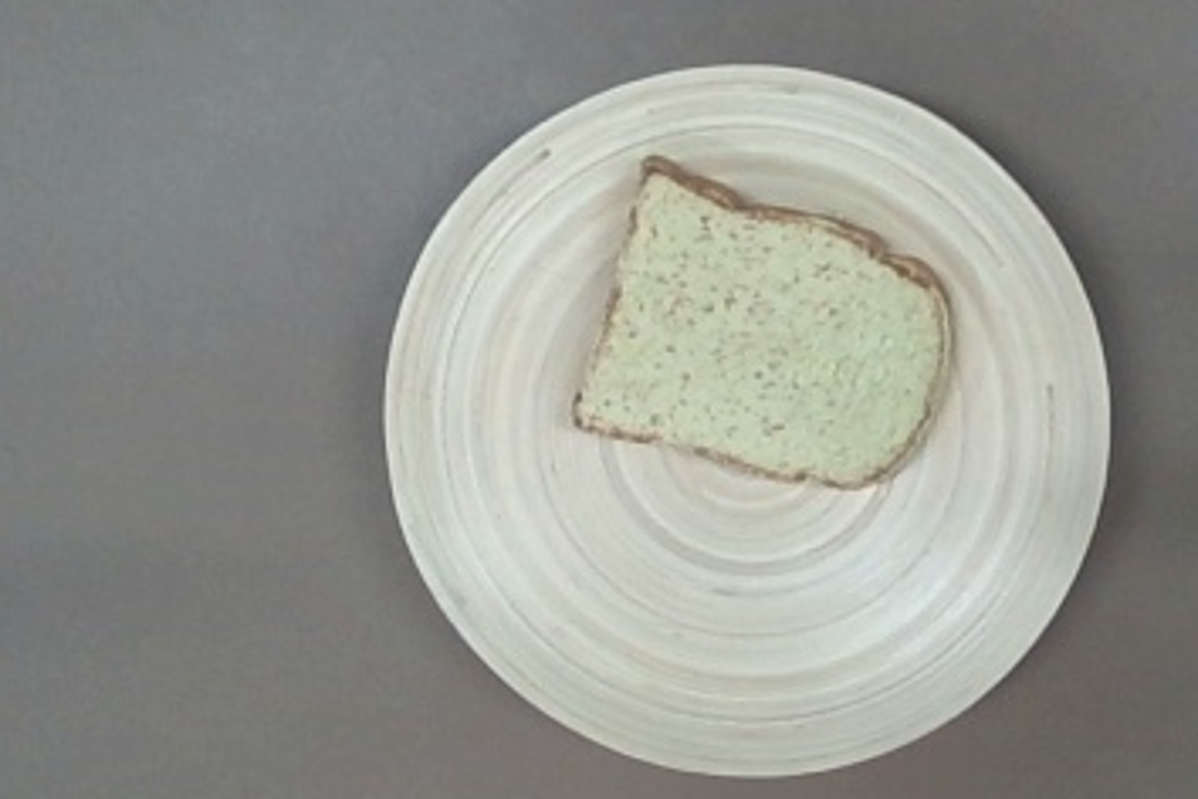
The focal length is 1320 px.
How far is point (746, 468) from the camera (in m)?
0.56
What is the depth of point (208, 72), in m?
0.56
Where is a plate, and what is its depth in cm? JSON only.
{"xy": [715, 621], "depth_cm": 58.5}
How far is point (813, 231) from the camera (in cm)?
52.6
